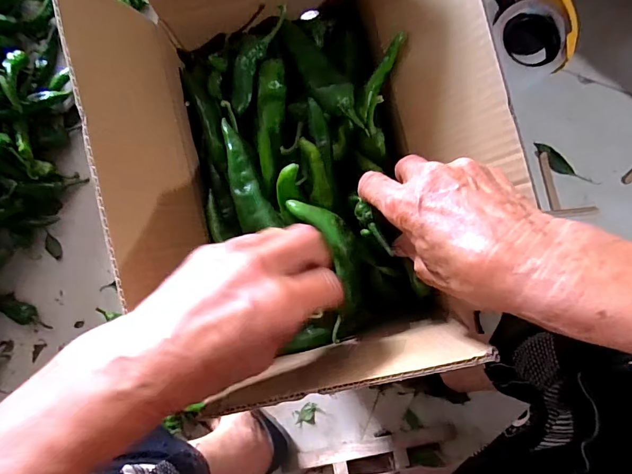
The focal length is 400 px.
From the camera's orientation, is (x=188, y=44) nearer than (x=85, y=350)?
No

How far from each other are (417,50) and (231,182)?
174 millimetres

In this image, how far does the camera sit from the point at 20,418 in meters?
0.18

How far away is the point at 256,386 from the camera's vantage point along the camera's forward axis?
0.26 meters

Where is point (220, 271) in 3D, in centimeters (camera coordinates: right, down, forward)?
(-5.1, 1.9, 21.5)

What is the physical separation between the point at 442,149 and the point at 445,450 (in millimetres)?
543

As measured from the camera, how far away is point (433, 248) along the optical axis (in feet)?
0.73

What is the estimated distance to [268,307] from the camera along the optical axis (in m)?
0.20

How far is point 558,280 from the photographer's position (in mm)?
187

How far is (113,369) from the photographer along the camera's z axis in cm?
18.8

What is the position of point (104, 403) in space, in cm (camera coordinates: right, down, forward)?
(-9.6, 7.5, 18.1)

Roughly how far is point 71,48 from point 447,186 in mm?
247

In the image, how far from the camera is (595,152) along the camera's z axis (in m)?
0.65

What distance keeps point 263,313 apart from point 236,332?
1.6cm

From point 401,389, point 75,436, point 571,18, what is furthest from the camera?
point 401,389

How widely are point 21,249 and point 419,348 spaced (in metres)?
0.66

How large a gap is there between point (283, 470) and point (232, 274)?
21.35 inches

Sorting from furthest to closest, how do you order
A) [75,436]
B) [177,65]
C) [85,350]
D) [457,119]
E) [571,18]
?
[571,18] > [177,65] > [457,119] > [85,350] > [75,436]

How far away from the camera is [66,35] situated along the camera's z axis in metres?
0.25

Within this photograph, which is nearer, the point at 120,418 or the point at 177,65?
the point at 120,418

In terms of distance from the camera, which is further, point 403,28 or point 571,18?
point 571,18

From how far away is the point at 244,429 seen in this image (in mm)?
541

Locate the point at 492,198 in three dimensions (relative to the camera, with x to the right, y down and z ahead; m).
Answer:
(0.096, -0.021, 0.217)
